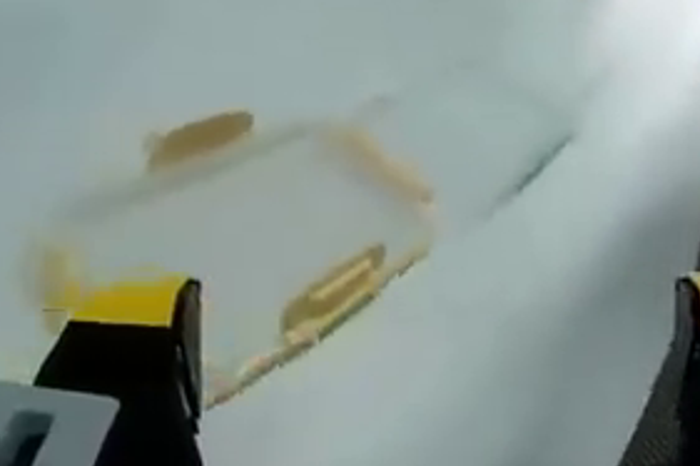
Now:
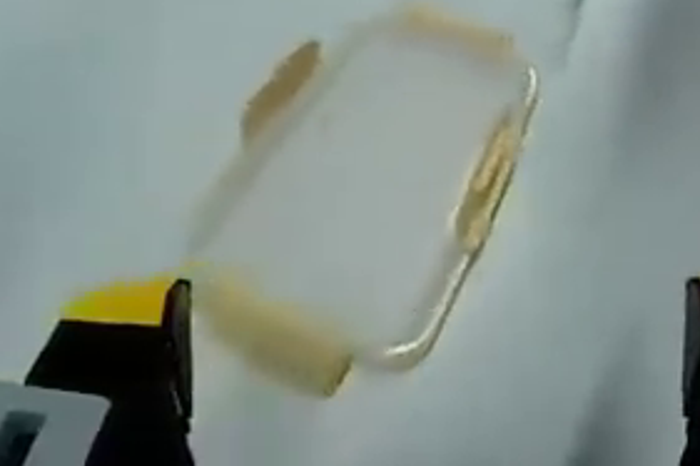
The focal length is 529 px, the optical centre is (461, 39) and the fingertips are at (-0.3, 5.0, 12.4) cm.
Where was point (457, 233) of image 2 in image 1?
[281, 324]
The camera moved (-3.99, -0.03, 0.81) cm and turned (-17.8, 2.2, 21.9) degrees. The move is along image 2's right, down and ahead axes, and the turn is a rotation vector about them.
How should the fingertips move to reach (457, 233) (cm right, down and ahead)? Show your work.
In image 1: (281, 324)
Lens distortion: large, but it has little effect on this depth
With the camera's turn undone = (281, 324) rotated by (17.8, -2.2, -21.9) degrees = (359, 185)
Shift in x = 359 − 457 = -98 px
Pixels from centre = 359 − 461 = -102 px
Depth = (focal length × move right − pixels from centre × move ahead) / shift = (529 × (-3.99) − (-102) × 0.81) / (-98) = (-2110.71 − (-82.62)) / (-98) = -2028.09 / (-98) = 20.7 cm
Right of the camera ≈ -0.2 cm
Down from the camera ≈ 8.0 cm
Offset = (right, down, depth) − fingertips = (-0.2, 8.0, 20.7) − (-0.3, 5.0, 12.4) = (0.1, 3.0, 8.3) cm
Between the fingers? no
